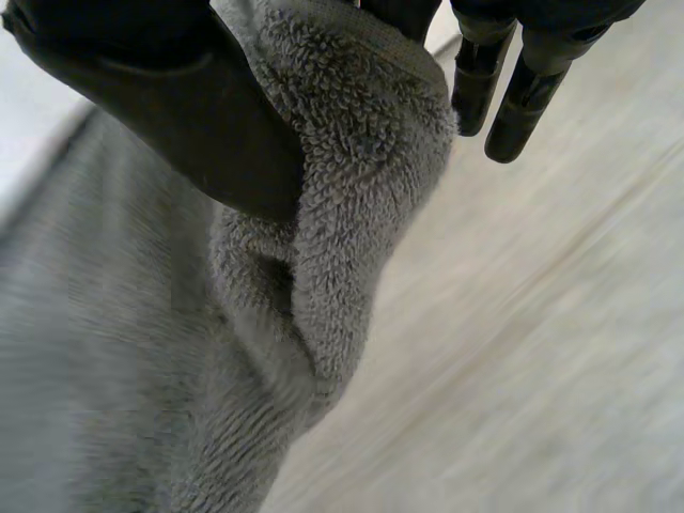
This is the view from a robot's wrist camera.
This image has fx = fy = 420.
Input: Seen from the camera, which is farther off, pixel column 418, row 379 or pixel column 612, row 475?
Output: Pixel column 418, row 379.
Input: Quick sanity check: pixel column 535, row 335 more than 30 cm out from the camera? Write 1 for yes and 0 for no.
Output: 1
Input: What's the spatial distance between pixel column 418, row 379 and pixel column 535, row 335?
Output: ~16.7 cm.
